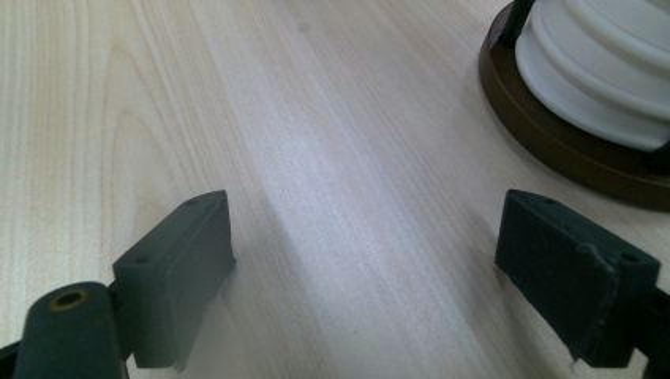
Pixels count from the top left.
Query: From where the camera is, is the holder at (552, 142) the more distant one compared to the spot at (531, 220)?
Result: yes
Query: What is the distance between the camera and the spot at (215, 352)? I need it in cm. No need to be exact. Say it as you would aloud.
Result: nine centimetres
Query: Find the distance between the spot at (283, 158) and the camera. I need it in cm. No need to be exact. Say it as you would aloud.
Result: twelve centimetres
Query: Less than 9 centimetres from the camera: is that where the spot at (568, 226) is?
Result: yes
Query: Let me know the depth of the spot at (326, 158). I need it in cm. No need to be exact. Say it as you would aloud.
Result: twelve centimetres
